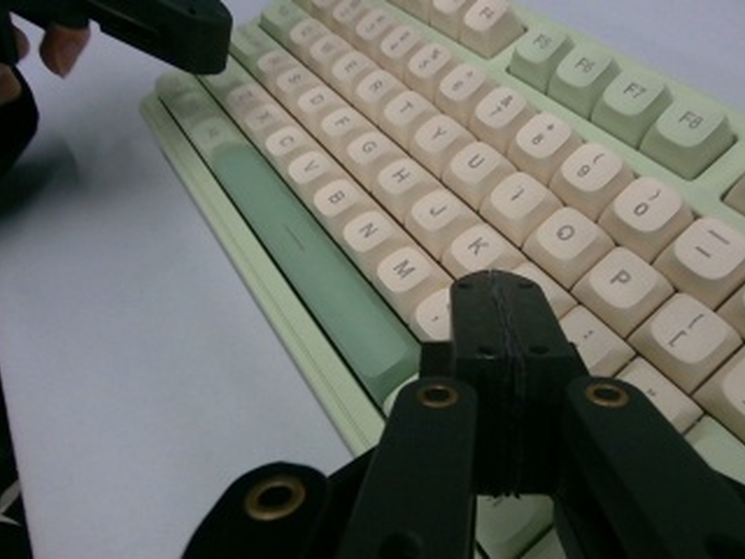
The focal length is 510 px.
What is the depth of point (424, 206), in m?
0.150
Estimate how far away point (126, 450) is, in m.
0.162
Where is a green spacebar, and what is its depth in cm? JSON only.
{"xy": [373, 341], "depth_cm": 13.2}
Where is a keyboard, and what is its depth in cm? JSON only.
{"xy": [420, 143], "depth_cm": 16.4}
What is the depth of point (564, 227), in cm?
13.4
